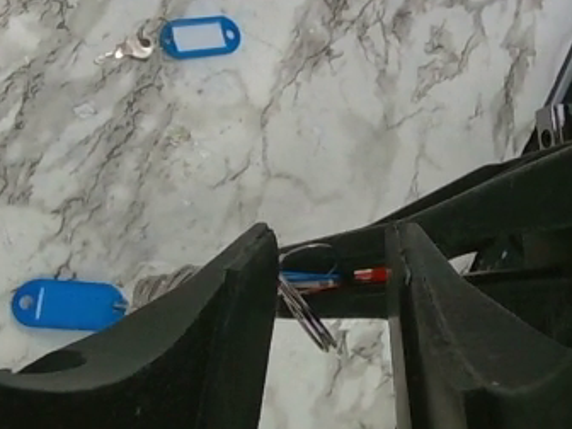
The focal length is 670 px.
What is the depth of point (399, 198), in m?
0.46
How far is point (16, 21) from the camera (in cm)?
31.6
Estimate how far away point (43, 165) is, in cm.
31.7
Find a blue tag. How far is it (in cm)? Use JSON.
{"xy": [45, 302], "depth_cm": 30.4}
